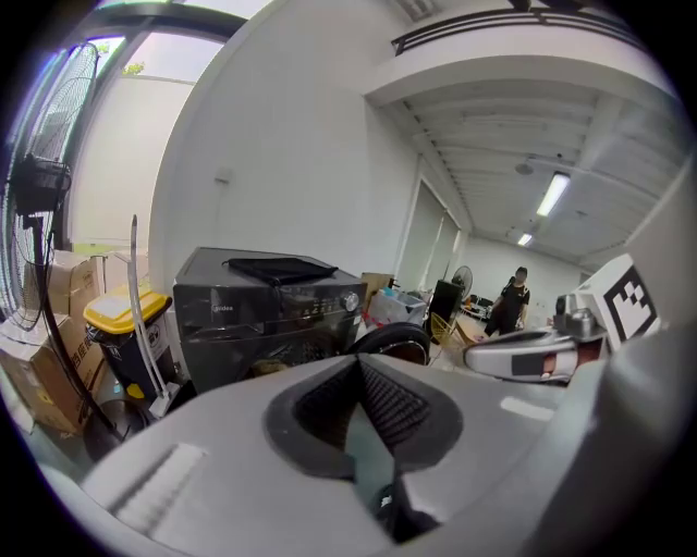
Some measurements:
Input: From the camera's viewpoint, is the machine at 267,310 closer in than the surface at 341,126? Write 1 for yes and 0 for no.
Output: 1
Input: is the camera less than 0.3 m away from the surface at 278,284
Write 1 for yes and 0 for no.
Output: 0
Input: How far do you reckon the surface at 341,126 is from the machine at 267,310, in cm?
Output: Just about 141.4 cm.
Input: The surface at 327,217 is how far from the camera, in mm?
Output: It's 1205 mm away.
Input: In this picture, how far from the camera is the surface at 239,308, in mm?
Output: Roughly 318 mm from the viewpoint.
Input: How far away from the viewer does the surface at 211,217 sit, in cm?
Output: Around 71.5 cm.
